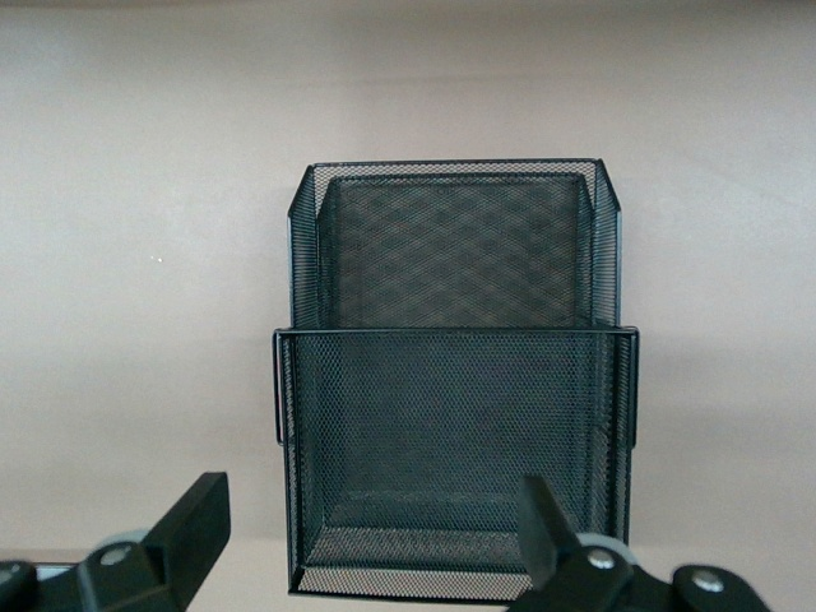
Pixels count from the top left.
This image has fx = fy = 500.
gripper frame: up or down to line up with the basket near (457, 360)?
Move down.

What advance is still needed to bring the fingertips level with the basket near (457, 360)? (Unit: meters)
Roughly 0.319 m ahead of the tips.

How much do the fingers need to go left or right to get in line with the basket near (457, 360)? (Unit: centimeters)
From here, 5.9 cm to the right.

